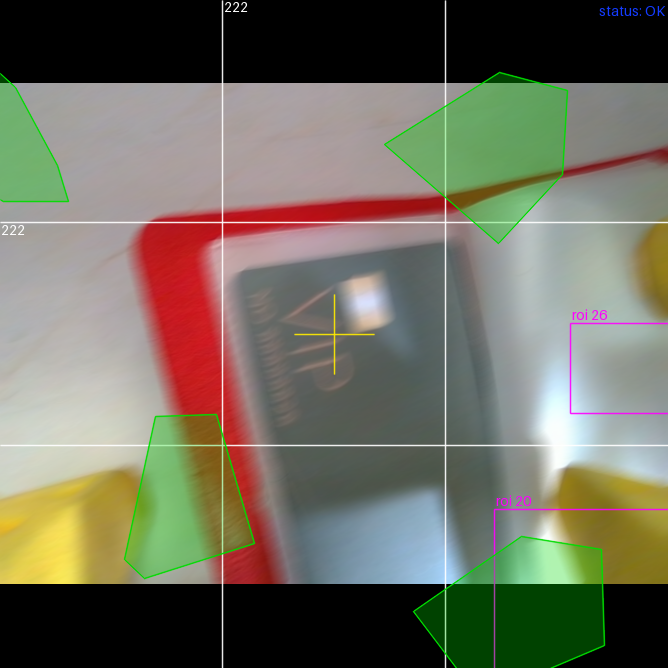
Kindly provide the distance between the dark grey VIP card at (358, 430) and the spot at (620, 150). 10.8 cm.
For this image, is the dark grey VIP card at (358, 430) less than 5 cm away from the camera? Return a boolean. False
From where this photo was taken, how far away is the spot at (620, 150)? 11.6 cm.
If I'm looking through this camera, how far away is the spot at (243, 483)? 8.7 cm.
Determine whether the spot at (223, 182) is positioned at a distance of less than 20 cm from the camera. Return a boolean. True
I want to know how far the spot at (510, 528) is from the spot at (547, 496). 1.2 cm.
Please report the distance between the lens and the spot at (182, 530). 9.5 cm.
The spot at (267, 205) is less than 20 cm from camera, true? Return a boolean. True
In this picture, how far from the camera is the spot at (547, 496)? 10.1 cm.
